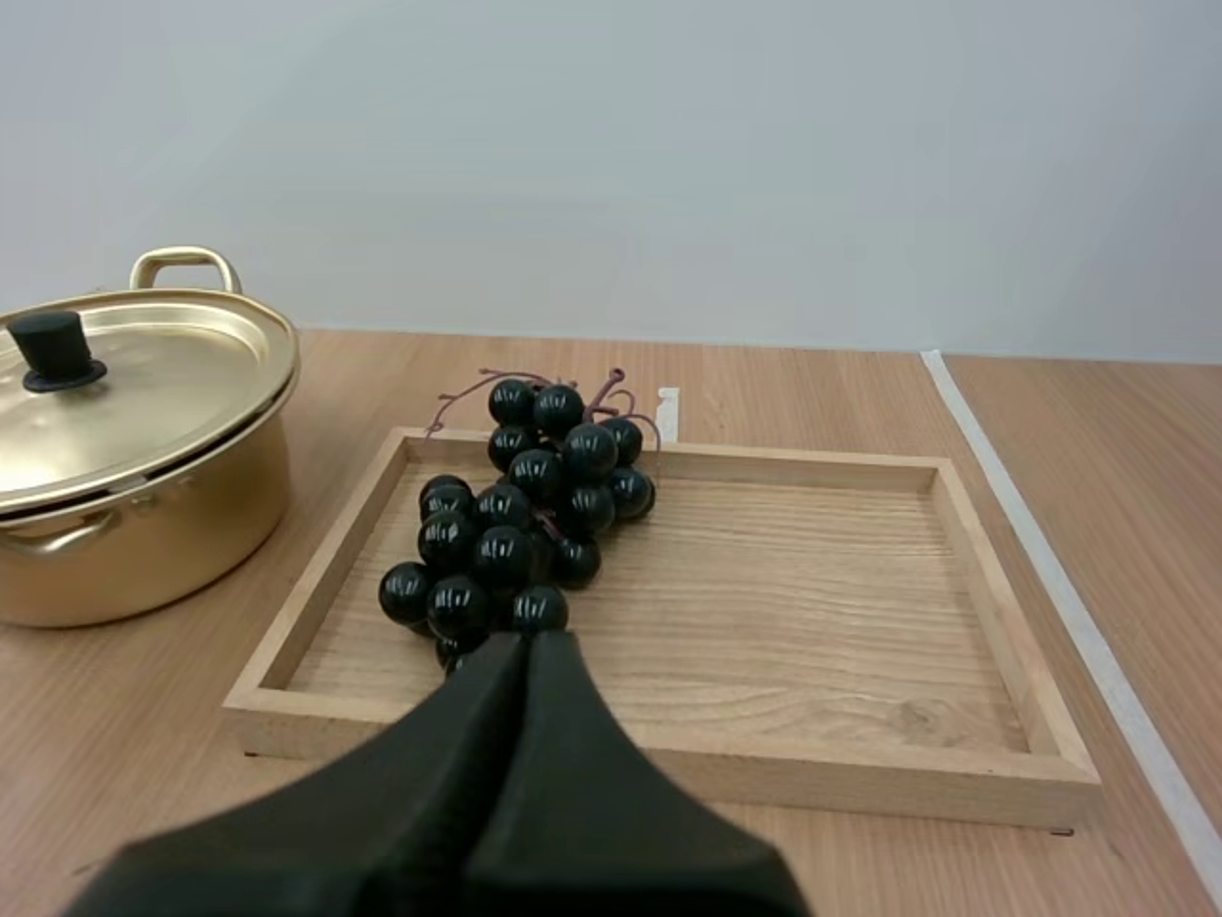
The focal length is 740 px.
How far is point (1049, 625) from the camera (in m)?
0.28
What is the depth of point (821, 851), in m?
0.21
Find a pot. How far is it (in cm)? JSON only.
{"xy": [136, 470], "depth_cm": 24.0}
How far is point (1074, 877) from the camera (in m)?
0.21
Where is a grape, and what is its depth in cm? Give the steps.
Location: (514, 518)
Edge pixels: (476, 505), (531, 505)
Span in pixels = 531 - 476 = 55 px
Physical span ≈ 1.9 cm
Distance from the camera = focal length * physical span / span in pixels = 740 * 1.9 / 55 = 25.6 cm
